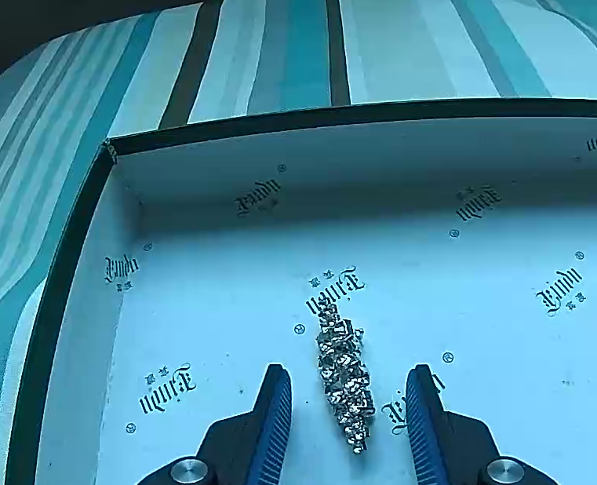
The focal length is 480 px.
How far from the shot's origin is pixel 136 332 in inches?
5.93

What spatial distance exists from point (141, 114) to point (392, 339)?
19.2cm

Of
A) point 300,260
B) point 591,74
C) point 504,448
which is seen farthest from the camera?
point 591,74

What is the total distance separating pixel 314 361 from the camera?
0.14 m

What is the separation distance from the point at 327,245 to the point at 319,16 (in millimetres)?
188

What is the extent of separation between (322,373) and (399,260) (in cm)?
4.5

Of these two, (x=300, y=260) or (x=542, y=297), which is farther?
(x=300, y=260)

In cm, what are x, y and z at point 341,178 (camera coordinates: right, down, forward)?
(1.5, -2.2, 16.5)

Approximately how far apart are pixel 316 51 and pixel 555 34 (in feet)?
0.45

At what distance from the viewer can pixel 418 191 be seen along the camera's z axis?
0.17 metres

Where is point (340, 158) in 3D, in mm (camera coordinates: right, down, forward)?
(14, -28, 159)

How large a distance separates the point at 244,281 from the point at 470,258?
0.07 meters

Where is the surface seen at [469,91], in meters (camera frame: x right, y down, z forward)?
(0.076, -0.069, 0.201)

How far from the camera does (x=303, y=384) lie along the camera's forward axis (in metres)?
0.13

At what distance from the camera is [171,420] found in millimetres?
131

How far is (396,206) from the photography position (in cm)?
16.4

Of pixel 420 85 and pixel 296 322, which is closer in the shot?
pixel 296 322

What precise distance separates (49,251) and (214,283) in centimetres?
9.4

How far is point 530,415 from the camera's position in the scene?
116 mm

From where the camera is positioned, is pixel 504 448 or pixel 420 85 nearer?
pixel 504 448

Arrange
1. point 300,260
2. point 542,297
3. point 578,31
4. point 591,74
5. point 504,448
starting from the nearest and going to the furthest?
1. point 504,448
2. point 542,297
3. point 300,260
4. point 591,74
5. point 578,31

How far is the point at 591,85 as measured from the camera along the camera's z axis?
196 mm

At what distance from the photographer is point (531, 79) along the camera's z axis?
202 millimetres
